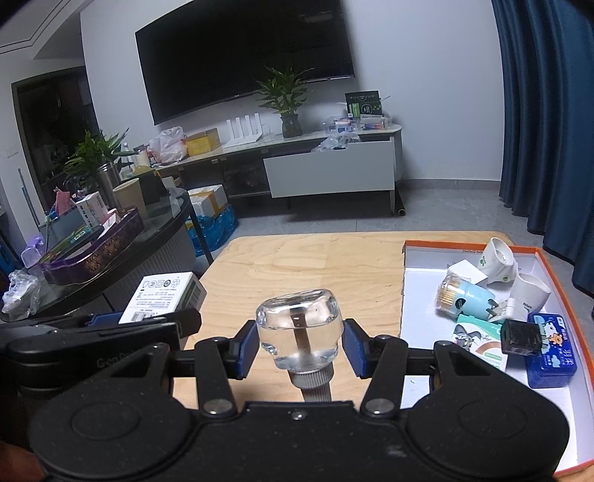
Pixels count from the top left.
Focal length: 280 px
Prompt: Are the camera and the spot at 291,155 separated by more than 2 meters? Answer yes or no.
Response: no

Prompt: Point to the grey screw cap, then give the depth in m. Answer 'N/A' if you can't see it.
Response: 313,376, 0.117 meters

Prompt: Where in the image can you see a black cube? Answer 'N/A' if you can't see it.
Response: 520,337

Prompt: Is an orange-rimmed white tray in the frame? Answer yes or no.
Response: yes

